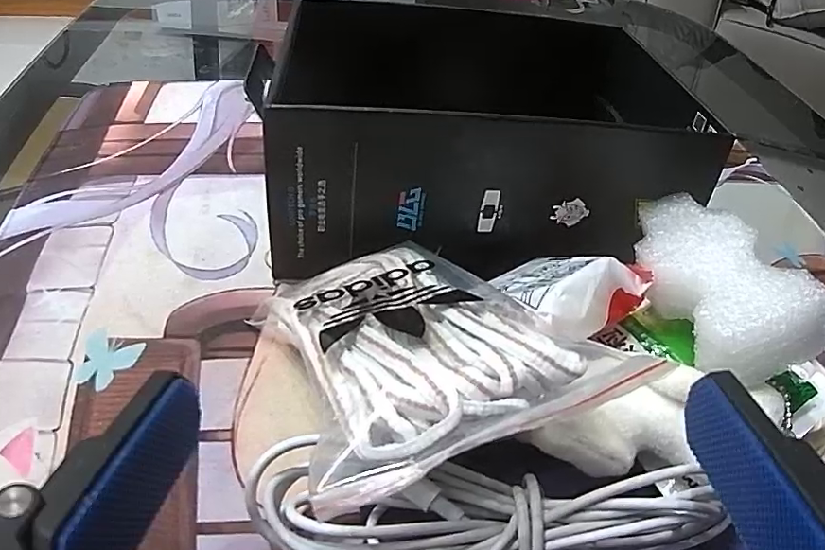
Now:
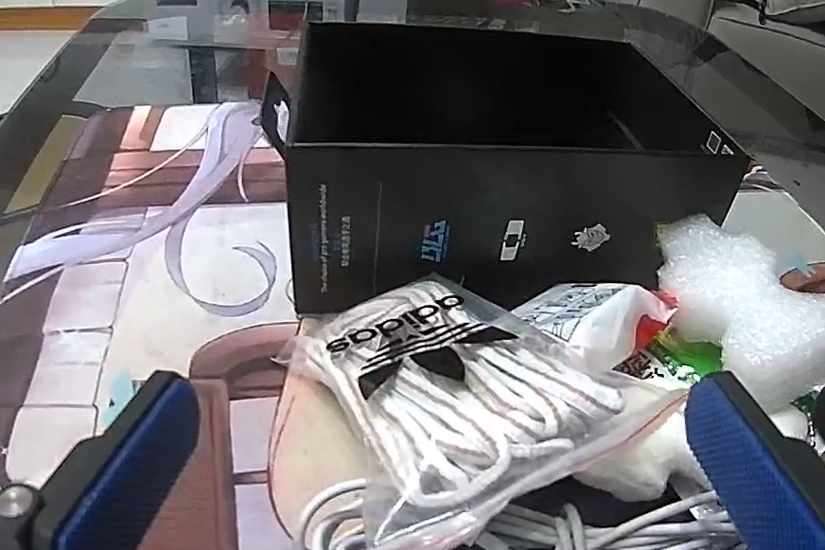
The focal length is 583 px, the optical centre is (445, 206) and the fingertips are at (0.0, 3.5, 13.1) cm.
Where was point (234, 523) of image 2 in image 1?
[194, 479]
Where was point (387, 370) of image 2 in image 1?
[348, 326]
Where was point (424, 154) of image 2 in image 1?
[397, 120]
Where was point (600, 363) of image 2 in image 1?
[568, 331]
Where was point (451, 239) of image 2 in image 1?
[427, 207]
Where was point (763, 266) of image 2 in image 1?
[742, 242]
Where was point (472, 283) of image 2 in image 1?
[447, 252]
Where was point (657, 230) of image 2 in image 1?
[637, 207]
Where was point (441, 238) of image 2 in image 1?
[417, 205]
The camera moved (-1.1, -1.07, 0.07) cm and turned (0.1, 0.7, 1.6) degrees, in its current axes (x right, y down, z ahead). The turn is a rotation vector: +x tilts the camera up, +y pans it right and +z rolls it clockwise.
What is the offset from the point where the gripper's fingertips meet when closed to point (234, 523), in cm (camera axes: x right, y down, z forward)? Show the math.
In image 1: (194, 479)
Lens distortion: large, but it has little effect on this depth
Without the rotation = (194, 479) rotated by (-0.1, -0.7, -1.6) degrees = (193, 489)
Parallax in x = 193 - 234 = -41 px
Pixels from centre = 193 - 445 = -252 px
Depth = (focal length * move right - pixels from centre * move ahead) / parallax = (583 * (-1.1) - (-252) * 0.07) / (-41) = (-641.3 - (-17.64)) / (-41) = -623.66 / (-41) = 15.2 cm
Right of the camera ≈ -6.5 cm
Down from the camera ≈ 9.7 cm
From the fingertips = (right, down, depth) - fingertips = (-6.5, 9.7, 15.2) - (0.0, 3.5, 13.1) = (-6.5, 6.2, 2.1) cm
Between the fingers? no
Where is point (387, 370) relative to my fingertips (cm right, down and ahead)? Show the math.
In image 1: (348, 326)
Lens distortion: small
Without the rotation = (348, 326) rotated by (-0.1, -0.7, -1.6) degrees = (344, 330)
Parallax in x = 344 - 387 = -43 px
Pixels from centre = 344 - 445 = -101 px
Depth = (focal length * move right - pixels from centre * move ahead) / parallax = (583 * (-1.1) - (-101) * 0.07) / (-43) = (-641.3 - (-7.07)) / (-43) = -634.23 / (-43) = 14.7 cm
Right of the camera ≈ -1.5 cm
Down from the camera ≈ 4.3 cm
From the fingertips = (right, down, depth) - fingertips = (-1.5, 4.3, 14.7) - (0.0, 3.5, 13.1) = (-1.5, 0.8, 1.6) cm
Between the fingers? maybe
